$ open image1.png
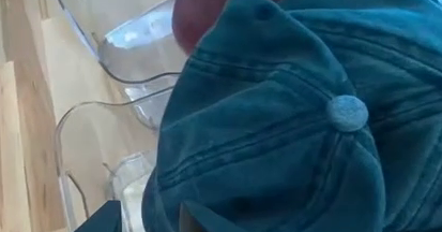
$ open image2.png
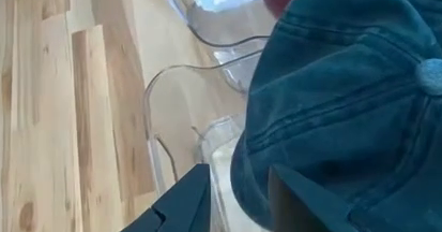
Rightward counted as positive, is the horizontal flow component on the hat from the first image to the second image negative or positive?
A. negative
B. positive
B.
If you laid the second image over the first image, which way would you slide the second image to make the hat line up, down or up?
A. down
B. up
A.
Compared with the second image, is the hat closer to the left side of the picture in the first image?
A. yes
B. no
A.
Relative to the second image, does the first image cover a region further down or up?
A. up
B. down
A.
